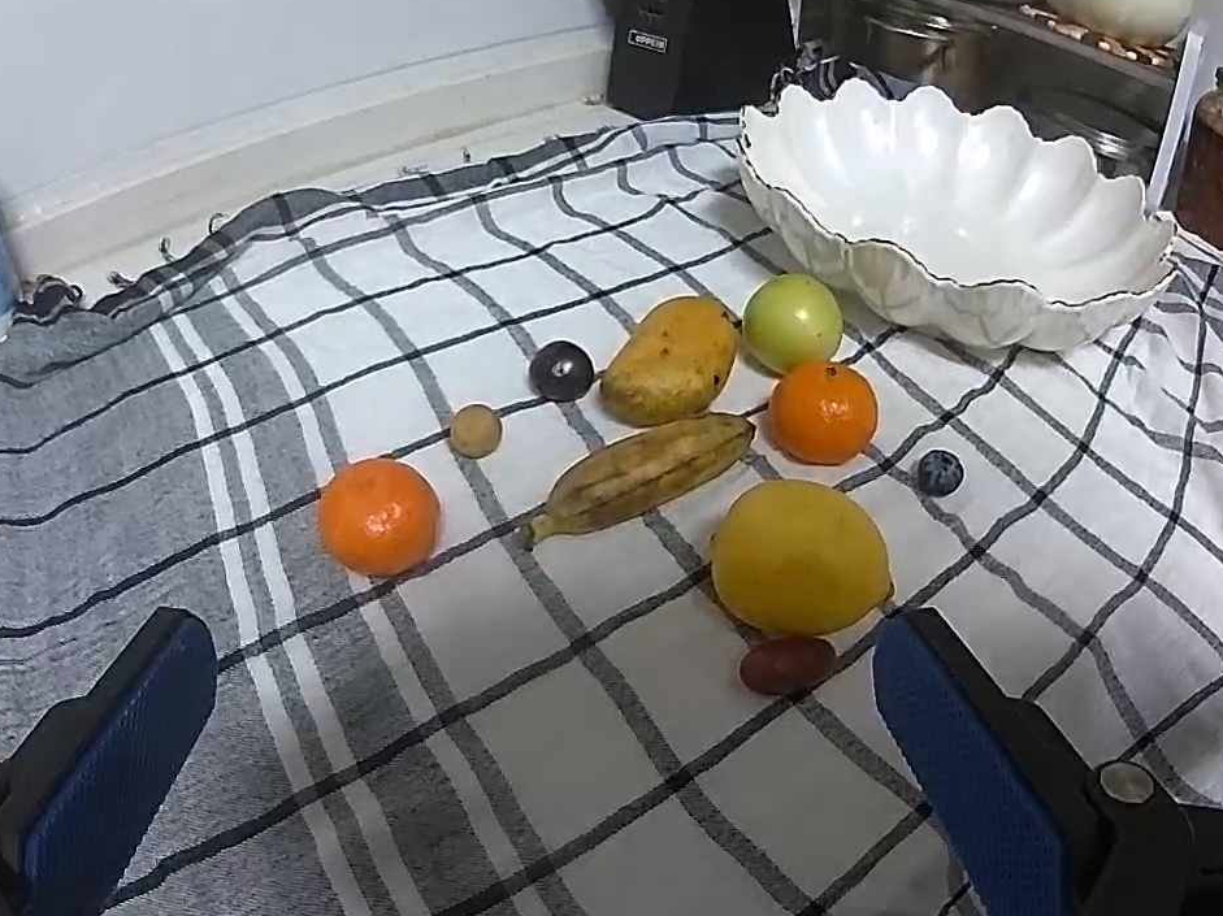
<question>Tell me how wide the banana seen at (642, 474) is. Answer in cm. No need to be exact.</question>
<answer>Approximately 3 cm.</answer>
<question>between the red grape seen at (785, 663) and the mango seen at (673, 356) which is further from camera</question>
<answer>My answer is the mango.</answer>
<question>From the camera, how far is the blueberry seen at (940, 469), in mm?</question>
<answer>That's 310 mm.</answer>
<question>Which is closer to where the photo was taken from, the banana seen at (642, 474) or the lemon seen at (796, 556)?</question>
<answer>The lemon is closest.</answer>
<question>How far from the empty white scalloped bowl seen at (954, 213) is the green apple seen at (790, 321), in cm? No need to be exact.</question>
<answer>25 cm</answer>
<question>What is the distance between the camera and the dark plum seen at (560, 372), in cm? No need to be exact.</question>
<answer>Close to 36 cm.</answer>
